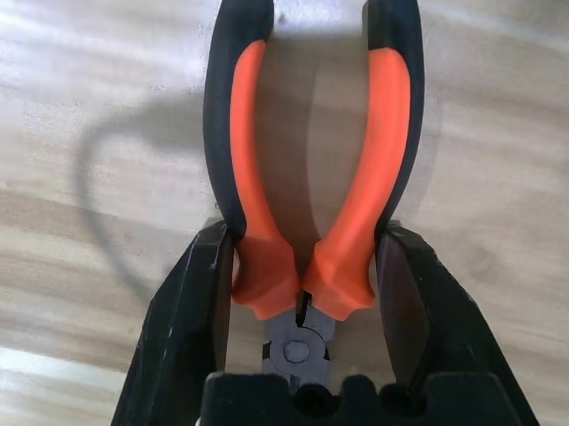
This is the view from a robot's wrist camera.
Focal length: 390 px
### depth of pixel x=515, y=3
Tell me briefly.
Pixel x=515, y=3 sits 11 centimeters from the camera.

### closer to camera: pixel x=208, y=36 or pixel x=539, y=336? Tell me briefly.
Pixel x=208, y=36 and pixel x=539, y=336 differ in depth, and the closer of them is pixel x=208, y=36.

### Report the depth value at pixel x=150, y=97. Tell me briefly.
From the lens, pixel x=150, y=97 is about 11 centimeters away.

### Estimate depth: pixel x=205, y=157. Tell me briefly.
In this image, the depth of pixel x=205, y=157 is roughly 11 centimeters.

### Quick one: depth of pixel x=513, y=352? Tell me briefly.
Pixel x=513, y=352 has a depth from the camera of 13 centimeters.

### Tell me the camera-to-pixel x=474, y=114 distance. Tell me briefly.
Measured from the camera, pixel x=474, y=114 is 11 centimeters away.

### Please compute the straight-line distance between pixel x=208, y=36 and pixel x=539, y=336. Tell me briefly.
A string stretched from pixel x=208, y=36 to pixel x=539, y=336 would measure 14 centimeters.

